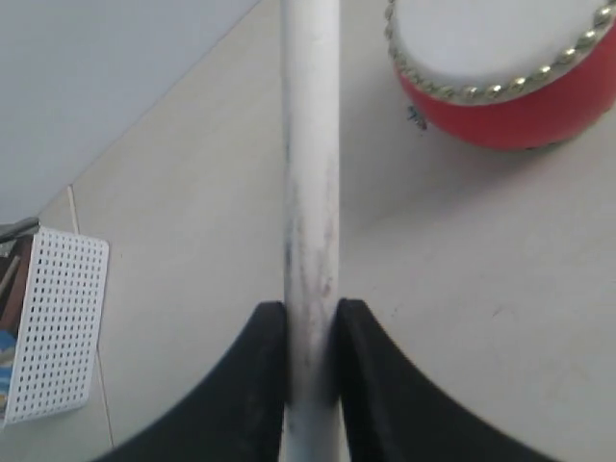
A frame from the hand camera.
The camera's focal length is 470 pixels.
Quick one: depth of the drum in centimeters? Use a full sentence.

In this image, the depth of the drum is roughly 24.0 cm.

Pick the nearer of the white slotted basket and the slim cream wooden drumstick at <311, 21>. Use a full sentence.

Looking at the white slotted basket and the slim cream wooden drumstick at <311, 21>, what sits nearer the lens is the slim cream wooden drumstick.

Please compute the straight-line distance between the drum at <507, 74> and the white slotted basket at <67, 273>. [centimeters] Use a full sentence.

The distance separating the drum at <507, 74> and the white slotted basket at <67, 273> is roughly 48.1 cm.

